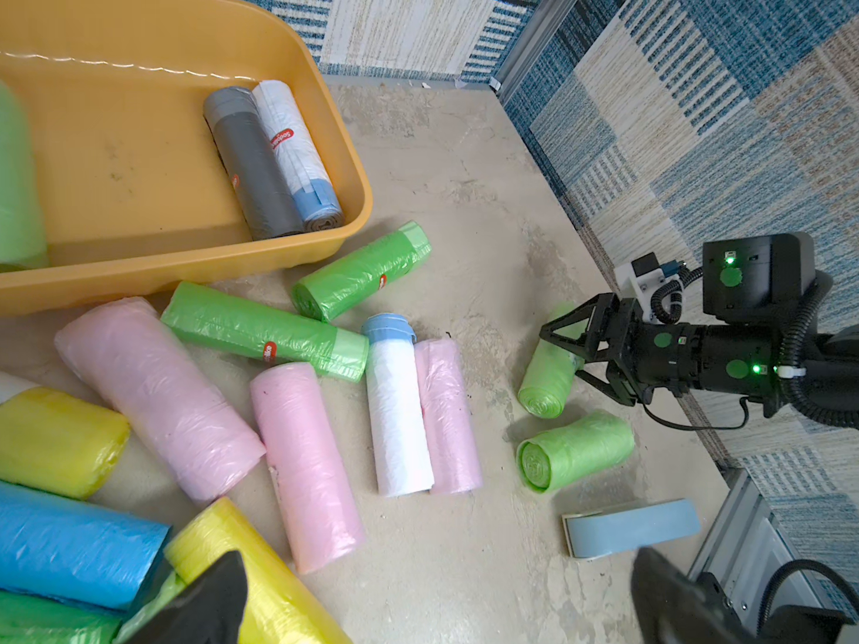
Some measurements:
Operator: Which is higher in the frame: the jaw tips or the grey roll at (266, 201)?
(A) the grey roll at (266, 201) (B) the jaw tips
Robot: (A) the grey roll at (266, 201)
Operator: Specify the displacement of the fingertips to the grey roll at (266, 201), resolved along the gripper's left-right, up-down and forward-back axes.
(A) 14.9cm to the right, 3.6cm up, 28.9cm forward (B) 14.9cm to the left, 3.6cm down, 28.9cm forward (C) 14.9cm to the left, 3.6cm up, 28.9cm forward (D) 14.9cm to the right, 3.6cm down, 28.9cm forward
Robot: (C) 14.9cm to the left, 3.6cm up, 28.9cm forward
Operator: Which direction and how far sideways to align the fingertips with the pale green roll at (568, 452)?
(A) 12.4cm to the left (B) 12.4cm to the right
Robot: (B) 12.4cm to the right
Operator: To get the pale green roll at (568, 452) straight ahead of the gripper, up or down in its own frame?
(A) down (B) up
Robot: (A) down
